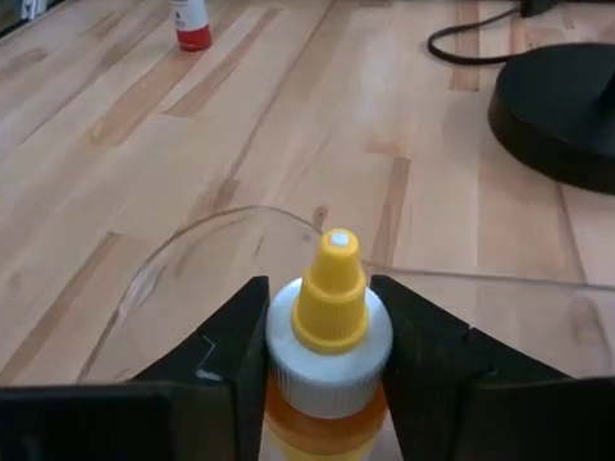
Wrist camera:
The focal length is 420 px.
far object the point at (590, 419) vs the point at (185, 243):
The point at (185, 243).
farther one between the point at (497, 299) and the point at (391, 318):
The point at (497, 299).
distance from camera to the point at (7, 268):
243 mm.
